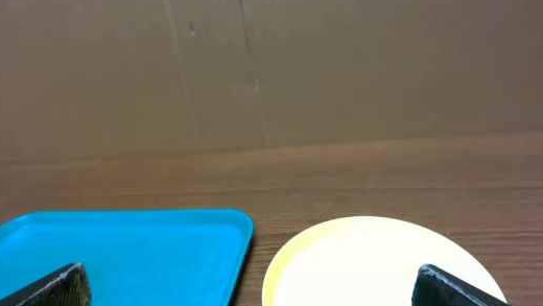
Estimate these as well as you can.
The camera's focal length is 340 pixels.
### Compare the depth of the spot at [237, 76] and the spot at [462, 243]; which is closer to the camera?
spot at [462, 243]

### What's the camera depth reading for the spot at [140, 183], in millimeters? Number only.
602

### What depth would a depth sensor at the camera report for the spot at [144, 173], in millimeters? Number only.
638

